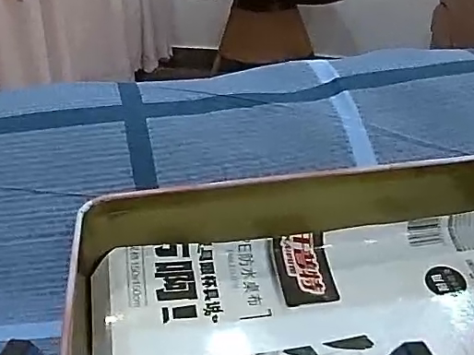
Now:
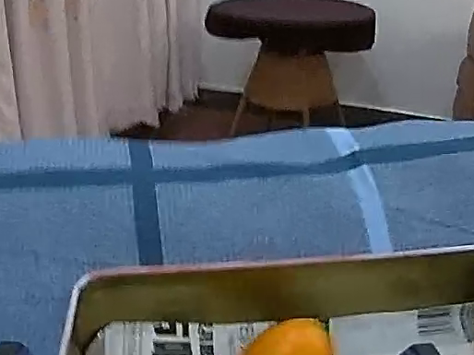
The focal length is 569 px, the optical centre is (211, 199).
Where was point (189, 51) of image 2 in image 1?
[161, 12]
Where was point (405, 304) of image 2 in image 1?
[394, 217]
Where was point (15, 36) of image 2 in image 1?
out of view
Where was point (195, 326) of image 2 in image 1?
[195, 246]
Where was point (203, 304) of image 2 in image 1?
[200, 224]
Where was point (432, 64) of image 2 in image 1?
[405, 12]
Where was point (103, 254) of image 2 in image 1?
[100, 186]
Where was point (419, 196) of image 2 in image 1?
[400, 118]
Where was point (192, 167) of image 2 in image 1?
[180, 100]
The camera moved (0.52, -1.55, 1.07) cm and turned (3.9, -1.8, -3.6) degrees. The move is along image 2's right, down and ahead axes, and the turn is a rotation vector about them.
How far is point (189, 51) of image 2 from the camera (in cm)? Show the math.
Match in image 1: (161, 12)
Lens distortion: too large to triangulate
Depth: about 246.8 cm
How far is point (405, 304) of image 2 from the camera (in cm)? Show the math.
Match in image 1: (394, 217)
Lens distortion: too large to triangulate
Depth: about 23.6 cm
